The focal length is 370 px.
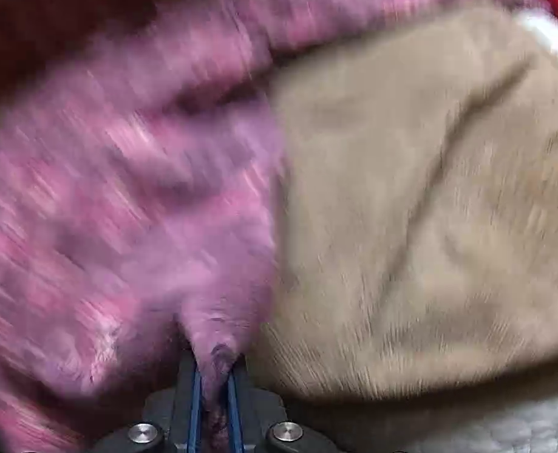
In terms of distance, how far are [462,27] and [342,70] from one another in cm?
10.9

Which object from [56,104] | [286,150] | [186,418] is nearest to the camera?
[186,418]

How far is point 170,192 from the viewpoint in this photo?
205 mm

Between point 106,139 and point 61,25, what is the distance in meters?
0.514

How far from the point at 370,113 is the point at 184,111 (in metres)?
0.128

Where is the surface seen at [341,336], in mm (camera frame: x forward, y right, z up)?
(151, 27, -45)

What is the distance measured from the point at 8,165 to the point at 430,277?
1.170 feet

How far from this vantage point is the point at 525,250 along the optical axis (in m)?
0.145

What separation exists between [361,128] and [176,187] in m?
0.110

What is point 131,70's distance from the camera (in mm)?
314

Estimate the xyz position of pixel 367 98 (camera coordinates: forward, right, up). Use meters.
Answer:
(0.216, 0.057, 0.078)

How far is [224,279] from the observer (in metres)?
0.160

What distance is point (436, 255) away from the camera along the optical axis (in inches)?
6.21

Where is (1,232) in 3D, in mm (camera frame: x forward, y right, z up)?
(224, -206, -1)

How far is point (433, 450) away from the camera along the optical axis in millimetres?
138

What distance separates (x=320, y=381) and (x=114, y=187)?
16.7 cm

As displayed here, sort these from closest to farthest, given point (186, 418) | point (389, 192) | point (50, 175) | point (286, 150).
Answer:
point (186, 418), point (389, 192), point (286, 150), point (50, 175)

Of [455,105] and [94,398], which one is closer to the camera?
[94,398]

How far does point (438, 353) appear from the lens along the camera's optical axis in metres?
0.140

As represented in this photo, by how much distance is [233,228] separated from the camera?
17.8 centimetres

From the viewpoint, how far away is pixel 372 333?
0.150 metres

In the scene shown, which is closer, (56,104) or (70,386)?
(70,386)

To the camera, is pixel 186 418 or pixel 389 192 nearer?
pixel 186 418
